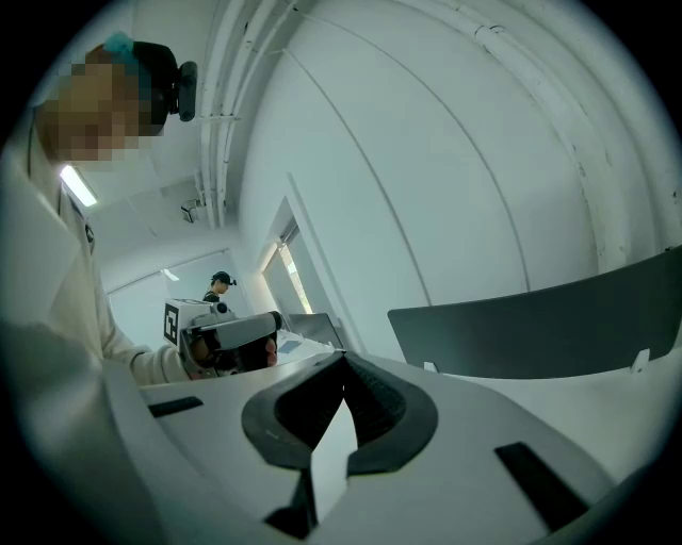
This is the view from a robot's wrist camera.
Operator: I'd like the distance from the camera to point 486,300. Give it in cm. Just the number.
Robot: 27.6
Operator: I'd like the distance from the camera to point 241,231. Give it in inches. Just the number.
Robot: 104.0
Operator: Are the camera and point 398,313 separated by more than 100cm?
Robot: no
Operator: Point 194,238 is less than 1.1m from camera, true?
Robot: no
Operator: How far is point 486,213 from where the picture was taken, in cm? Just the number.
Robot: 31.0
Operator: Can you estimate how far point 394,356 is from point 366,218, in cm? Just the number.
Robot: 64.9
